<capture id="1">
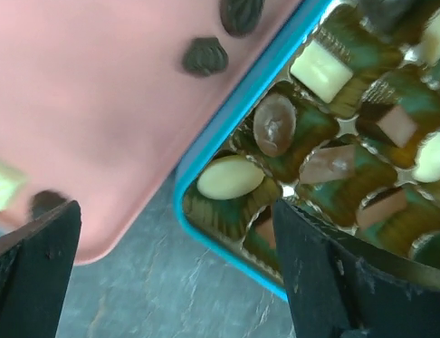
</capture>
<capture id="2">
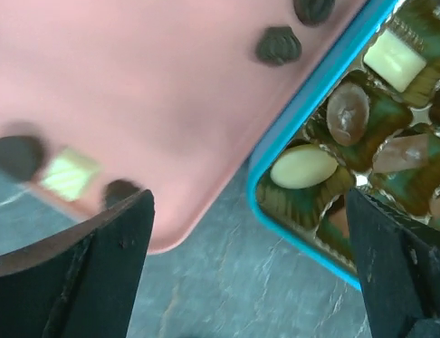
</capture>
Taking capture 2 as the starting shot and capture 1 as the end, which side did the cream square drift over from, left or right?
Right.
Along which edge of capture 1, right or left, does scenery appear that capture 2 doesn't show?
Right.
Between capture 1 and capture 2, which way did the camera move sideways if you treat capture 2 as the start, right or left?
Right.
